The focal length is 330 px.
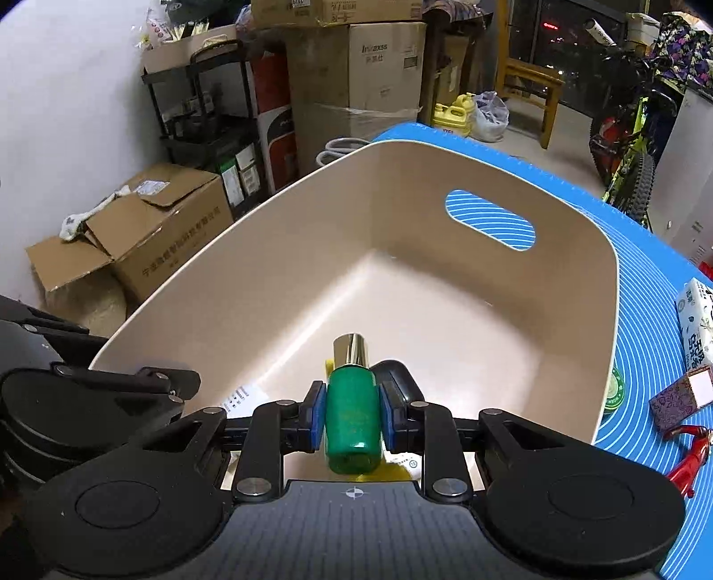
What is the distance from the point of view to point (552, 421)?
156mm

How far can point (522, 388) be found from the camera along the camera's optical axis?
9.16 inches

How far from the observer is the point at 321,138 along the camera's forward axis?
933mm

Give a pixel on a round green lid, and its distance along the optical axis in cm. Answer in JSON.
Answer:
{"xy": [614, 388], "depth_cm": 21.4}

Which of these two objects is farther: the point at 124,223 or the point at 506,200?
the point at 124,223

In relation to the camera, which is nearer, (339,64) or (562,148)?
(339,64)

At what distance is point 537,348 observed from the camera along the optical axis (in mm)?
247

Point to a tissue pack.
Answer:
[695, 316]

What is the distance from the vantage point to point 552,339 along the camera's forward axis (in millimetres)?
233

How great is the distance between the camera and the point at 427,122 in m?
1.129

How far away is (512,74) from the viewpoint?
1296mm

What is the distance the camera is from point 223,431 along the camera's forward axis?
83 mm

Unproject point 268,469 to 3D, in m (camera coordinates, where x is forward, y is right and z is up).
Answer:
(0.063, -0.018, -0.033)

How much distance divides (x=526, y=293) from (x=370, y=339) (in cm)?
13.9

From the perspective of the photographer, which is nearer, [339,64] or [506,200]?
[506,200]

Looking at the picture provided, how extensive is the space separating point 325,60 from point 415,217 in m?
0.742

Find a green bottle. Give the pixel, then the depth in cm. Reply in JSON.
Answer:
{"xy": [351, 415], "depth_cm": 11.5}

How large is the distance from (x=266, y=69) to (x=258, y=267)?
0.936 meters

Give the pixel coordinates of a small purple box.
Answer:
(682, 396)

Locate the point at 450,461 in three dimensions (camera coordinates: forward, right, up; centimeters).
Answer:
(6.7, 2.1, -3.3)

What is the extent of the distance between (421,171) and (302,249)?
0.116m
